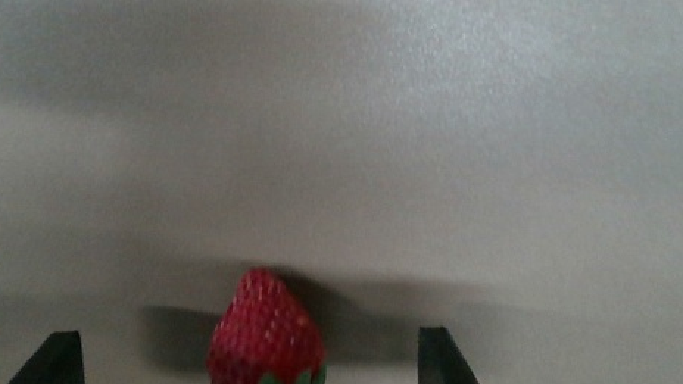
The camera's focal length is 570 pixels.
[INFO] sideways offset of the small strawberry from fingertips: 0.5 cm to the right.
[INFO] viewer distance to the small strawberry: 14.4 cm.
